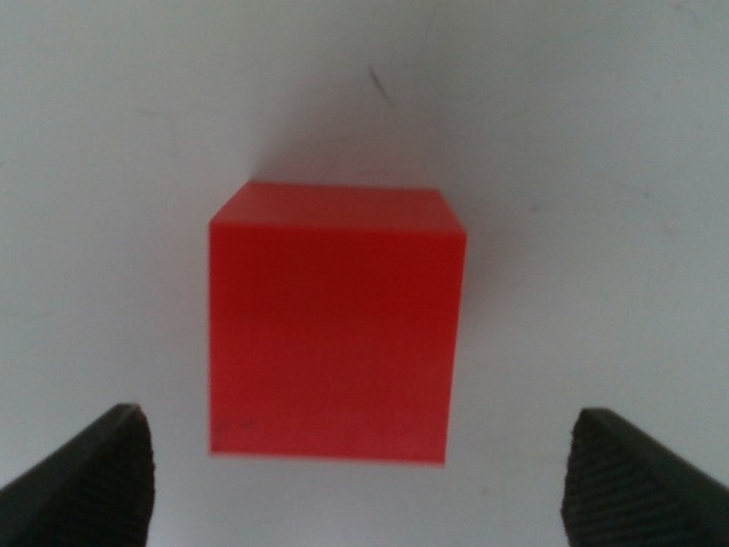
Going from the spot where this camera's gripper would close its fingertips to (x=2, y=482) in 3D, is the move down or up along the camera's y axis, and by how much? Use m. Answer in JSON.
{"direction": "down", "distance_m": 0.030}

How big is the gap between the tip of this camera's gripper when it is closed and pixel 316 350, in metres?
0.029

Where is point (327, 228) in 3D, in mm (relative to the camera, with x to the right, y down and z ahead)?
(-7, -9, 136)

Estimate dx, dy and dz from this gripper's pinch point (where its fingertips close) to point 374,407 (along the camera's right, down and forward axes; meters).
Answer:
(0.003, -0.003, 0.026)

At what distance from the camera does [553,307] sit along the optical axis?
0.185 metres

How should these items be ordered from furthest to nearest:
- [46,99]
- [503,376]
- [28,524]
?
1. [503,376]
2. [46,99]
3. [28,524]

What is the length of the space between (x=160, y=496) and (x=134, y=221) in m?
0.083

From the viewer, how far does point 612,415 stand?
4.60 inches

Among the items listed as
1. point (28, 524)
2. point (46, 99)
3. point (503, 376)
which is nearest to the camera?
point (28, 524)

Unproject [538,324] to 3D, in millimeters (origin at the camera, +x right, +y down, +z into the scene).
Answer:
(46, 14, 186)

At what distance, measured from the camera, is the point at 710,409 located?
7.65 inches

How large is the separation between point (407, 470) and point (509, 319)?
0.174 feet

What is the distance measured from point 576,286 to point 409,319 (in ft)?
0.209

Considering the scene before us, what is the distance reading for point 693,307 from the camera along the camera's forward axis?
186 millimetres

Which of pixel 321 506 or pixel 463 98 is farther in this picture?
pixel 321 506

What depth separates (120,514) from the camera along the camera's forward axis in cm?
10.2

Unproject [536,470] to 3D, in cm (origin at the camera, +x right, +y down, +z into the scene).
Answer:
(4.9, 5.6, 20.0)

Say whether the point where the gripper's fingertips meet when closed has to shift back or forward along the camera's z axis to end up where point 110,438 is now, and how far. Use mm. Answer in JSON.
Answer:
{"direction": "back", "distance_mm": 20}

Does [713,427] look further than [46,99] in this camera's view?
Yes

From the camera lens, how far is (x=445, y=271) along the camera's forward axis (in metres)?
0.139

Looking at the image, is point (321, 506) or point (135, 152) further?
point (321, 506)

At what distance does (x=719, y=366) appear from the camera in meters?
0.190

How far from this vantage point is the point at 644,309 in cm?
18.6

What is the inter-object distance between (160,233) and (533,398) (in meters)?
0.111

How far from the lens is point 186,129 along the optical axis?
0.170 m

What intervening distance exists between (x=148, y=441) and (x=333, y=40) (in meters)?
0.102

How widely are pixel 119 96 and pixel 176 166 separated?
0.85 inches
